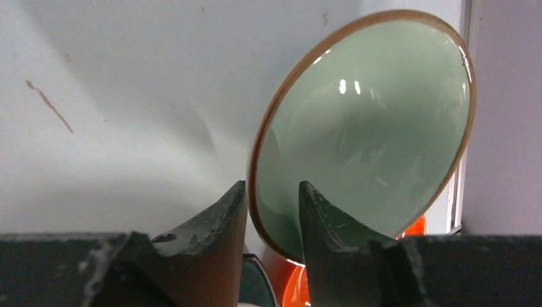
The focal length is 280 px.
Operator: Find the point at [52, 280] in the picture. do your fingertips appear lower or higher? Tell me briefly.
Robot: In the picture, the fingertips appear higher than the point at [52, 280].
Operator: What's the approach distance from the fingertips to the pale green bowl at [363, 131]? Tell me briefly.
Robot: 24 mm.
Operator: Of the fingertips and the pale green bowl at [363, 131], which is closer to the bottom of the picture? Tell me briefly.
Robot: The fingertips are closer to the bottom edge than the pale green bowl at [363, 131].
